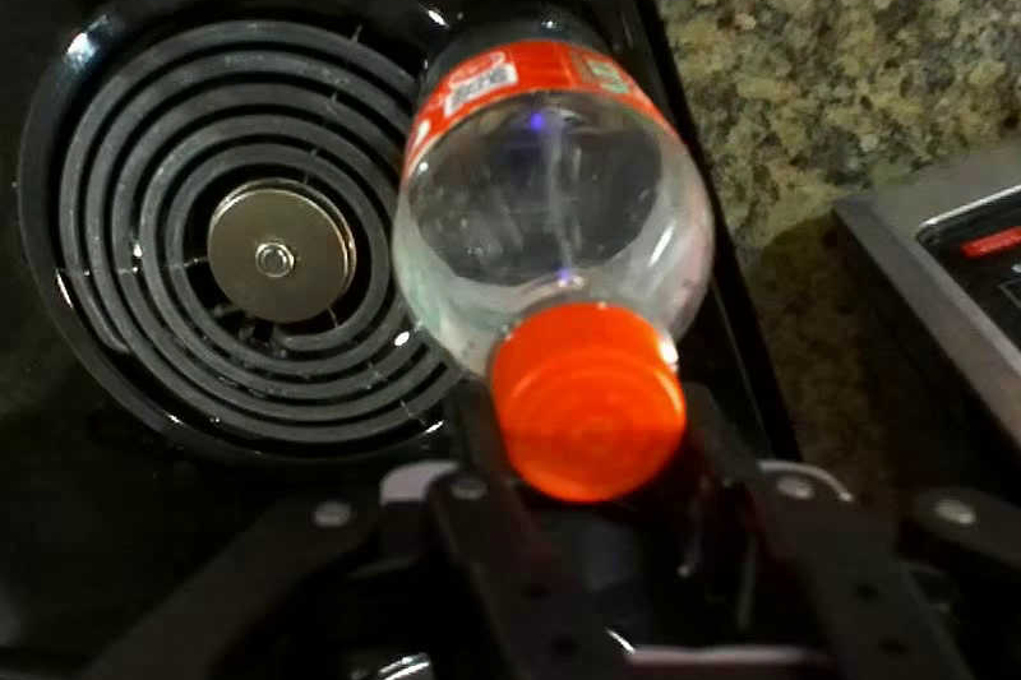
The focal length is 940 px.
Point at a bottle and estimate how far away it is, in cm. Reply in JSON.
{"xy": [553, 232], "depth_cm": 17.9}
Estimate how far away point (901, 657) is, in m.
0.088
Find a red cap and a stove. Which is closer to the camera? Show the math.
Red cap: pixel (587, 388), depth ≈ 15.1 cm
Stove: pixel (3, 324), depth ≈ 44.1 cm
Comparison: 15.1 < 44.1
Closer: red cap
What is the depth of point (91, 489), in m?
0.483
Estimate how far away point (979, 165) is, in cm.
36.0
